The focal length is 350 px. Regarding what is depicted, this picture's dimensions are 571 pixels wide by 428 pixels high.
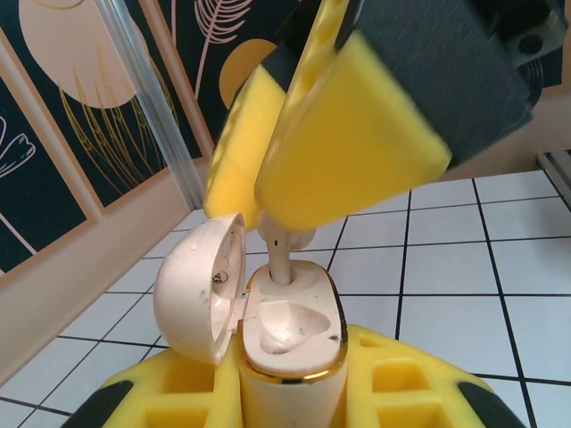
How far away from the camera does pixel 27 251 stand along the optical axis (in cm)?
54.9

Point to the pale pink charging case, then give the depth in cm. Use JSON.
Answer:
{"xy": [290, 343], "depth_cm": 7.1}

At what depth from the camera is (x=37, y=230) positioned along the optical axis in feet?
1.86

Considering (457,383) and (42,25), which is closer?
(457,383)

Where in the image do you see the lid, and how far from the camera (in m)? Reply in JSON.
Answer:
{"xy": [198, 287], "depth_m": 0.060}

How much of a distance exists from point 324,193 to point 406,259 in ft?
1.36

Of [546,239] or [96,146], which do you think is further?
[96,146]

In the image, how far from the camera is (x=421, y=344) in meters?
0.34

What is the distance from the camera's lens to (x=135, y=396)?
5.9 centimetres

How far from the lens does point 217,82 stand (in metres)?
0.74

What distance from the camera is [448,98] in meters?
0.07

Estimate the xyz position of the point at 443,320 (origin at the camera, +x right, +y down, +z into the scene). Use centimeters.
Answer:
(16.2, 10.6, 35.6)

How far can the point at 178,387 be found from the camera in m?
0.07

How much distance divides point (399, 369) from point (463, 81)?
0.06 meters

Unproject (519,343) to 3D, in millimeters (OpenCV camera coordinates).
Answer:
(209, 113, 310)

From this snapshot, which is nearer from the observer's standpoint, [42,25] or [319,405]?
[319,405]

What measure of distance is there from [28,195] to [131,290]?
0.22 m

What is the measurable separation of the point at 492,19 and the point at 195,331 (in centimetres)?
10.5

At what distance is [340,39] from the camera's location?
6.8cm
